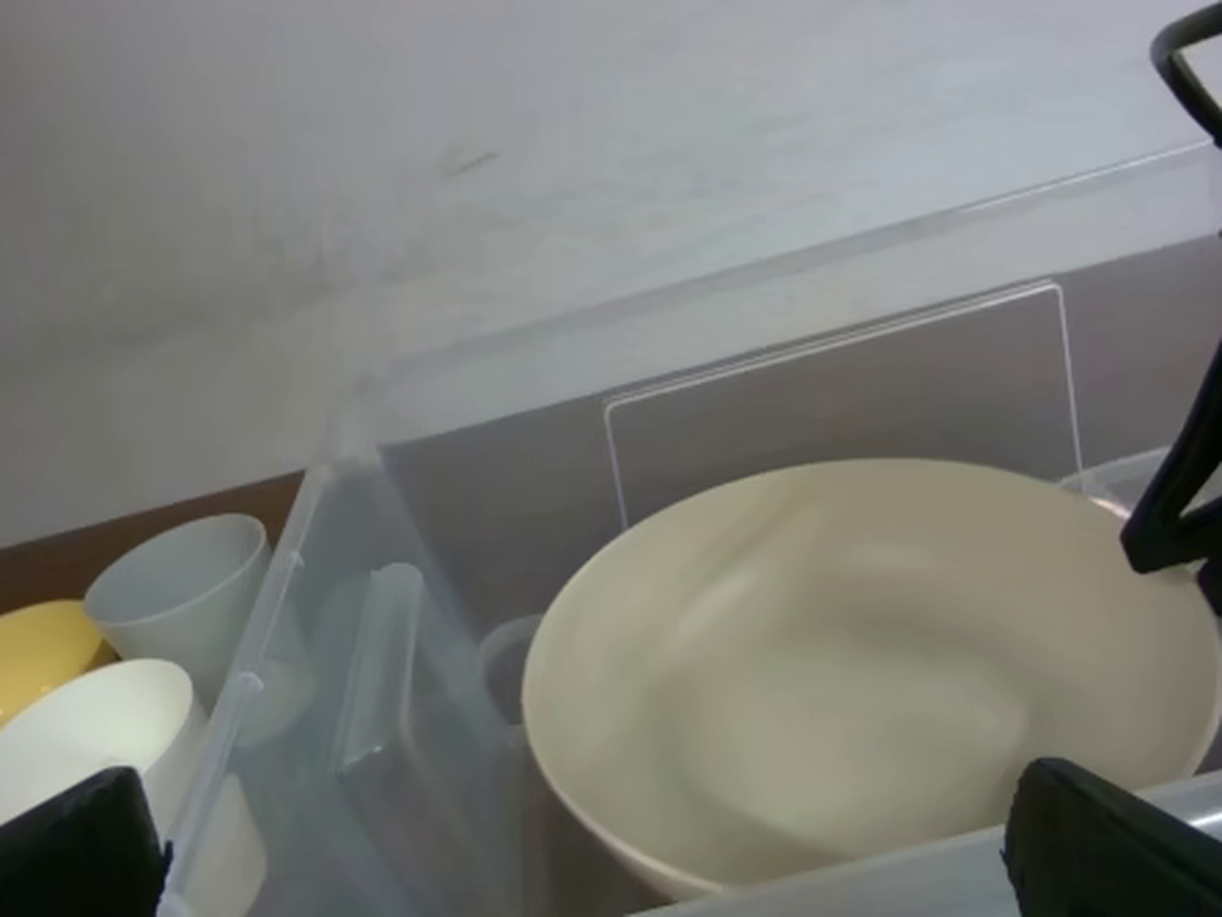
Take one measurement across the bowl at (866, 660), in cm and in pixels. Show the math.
Real size ≈ 19.1 cm
Edge pixels: (528, 737), (1183, 573)
Size in the image = sqrt((1183 - 528)^2 + (737 - 573)^2) = 675 px
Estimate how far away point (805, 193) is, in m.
0.573
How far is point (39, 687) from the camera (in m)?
0.443
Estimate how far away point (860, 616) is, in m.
0.321
